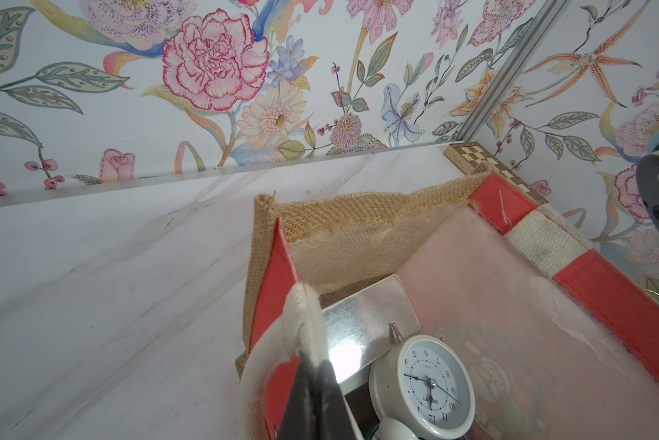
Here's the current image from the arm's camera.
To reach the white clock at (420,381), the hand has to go right.
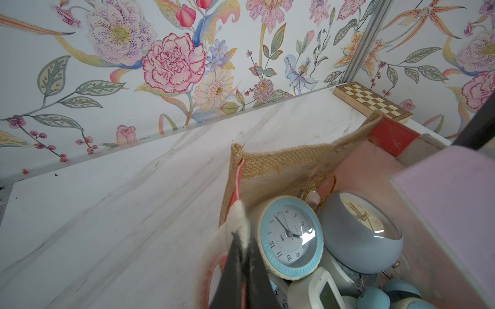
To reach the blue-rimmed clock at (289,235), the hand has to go right.
